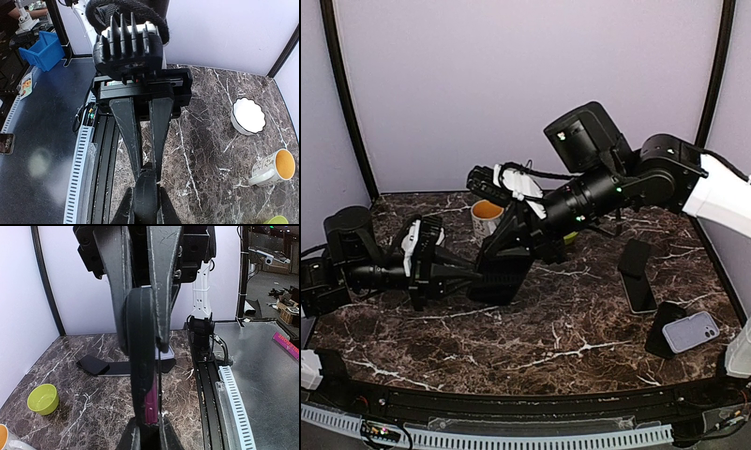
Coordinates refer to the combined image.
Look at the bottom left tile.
Where is the phone at (152, 406) vertically relative to where my hand is pointing, in the wrist camera image, in inches?
Up 1.1 in
